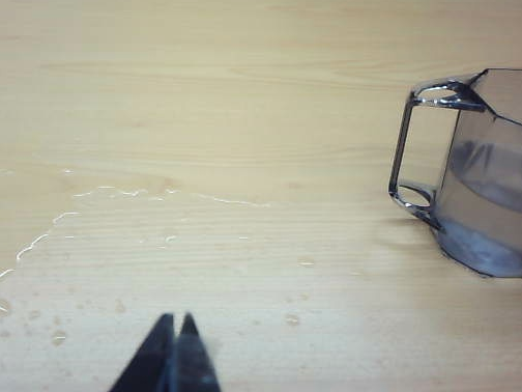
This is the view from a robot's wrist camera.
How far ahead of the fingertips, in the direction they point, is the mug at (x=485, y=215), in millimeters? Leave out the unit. 144
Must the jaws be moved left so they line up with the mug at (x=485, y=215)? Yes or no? No
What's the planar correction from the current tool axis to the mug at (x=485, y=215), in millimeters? right: 151; down: 80
